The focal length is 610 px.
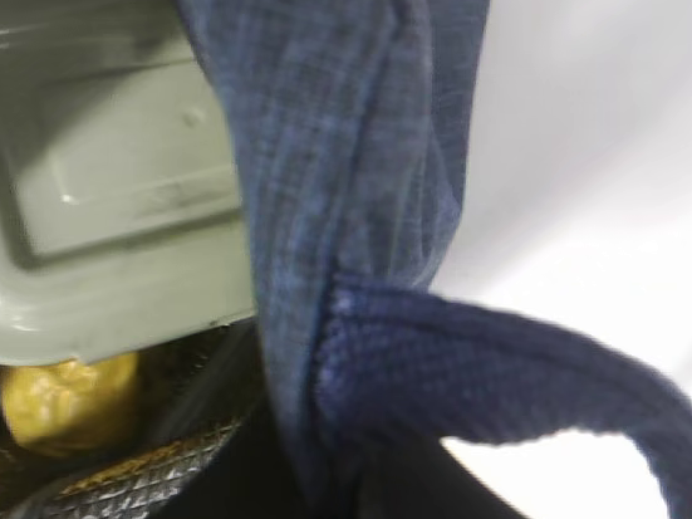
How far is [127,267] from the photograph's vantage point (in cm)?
14.9

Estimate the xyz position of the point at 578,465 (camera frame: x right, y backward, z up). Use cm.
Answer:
(8.8, -23.8, -7.8)

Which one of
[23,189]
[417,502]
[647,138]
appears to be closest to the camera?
[417,502]

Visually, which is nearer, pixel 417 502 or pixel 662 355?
pixel 417 502

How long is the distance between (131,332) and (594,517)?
0.620 ft

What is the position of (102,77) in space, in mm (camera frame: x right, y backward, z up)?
(-57, -145, 43)

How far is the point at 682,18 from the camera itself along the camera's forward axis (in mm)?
208

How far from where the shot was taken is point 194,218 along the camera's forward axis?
6.04 inches

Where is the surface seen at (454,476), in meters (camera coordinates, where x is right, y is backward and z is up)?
(0.013, -0.075, -0.026)

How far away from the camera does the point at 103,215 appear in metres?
0.147

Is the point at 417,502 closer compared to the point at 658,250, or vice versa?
the point at 417,502

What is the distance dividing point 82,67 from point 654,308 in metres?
0.199

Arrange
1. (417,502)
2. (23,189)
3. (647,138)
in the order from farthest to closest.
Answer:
(647,138) → (23,189) → (417,502)

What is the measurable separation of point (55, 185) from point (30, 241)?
14mm

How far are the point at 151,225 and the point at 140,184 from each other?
0.034 ft

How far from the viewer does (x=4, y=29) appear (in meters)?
0.138

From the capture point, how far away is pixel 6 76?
0.454 ft

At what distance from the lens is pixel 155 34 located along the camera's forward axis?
0.147m

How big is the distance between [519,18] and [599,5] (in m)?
0.026

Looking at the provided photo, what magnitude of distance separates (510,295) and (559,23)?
0.324 feet

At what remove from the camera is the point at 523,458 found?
0.800 ft

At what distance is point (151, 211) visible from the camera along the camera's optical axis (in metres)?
0.150

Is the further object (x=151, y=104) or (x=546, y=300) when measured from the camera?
(x=546, y=300)
